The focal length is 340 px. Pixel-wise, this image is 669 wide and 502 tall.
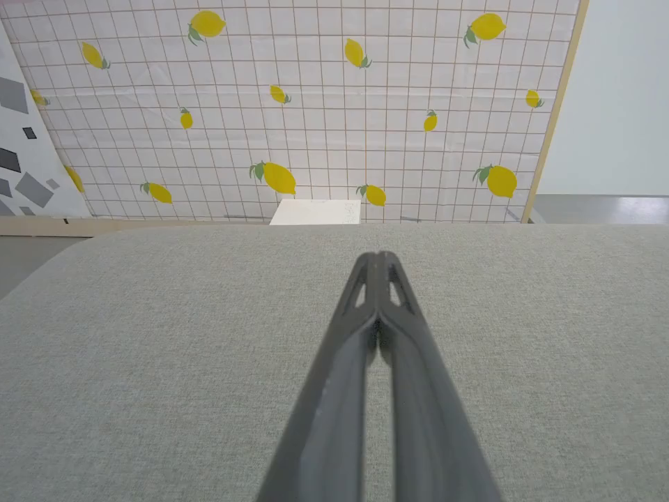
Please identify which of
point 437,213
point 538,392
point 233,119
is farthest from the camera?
point 437,213

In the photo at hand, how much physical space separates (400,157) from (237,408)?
746 millimetres

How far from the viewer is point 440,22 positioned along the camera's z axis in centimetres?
67.0

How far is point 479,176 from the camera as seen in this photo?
0.85 m

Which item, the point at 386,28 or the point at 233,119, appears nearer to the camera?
the point at 386,28

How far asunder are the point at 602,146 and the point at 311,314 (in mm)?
1113

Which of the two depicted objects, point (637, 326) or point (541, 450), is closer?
point (541, 450)

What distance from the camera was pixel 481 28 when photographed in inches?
26.27

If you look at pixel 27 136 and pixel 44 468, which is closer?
pixel 44 468

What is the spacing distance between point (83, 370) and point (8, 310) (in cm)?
15.0

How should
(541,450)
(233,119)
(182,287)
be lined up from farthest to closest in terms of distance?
1. (233,119)
2. (182,287)
3. (541,450)

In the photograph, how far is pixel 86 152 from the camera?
930 mm

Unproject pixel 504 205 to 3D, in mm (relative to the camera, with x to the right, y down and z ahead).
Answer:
(469, -128, 895)

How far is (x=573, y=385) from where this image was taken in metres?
0.22

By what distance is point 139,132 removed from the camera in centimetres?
88.0

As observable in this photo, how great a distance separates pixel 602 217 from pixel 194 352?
4.092 ft

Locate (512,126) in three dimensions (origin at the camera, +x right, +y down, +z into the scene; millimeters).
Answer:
(431, -304, 773)

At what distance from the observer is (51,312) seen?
1.063 ft

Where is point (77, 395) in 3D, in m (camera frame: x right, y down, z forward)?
(-0.177, 0.100, 0.246)

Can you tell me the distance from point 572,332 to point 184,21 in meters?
0.89

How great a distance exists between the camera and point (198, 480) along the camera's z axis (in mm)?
196

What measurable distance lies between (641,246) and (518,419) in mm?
299

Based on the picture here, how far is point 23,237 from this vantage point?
1.16 m
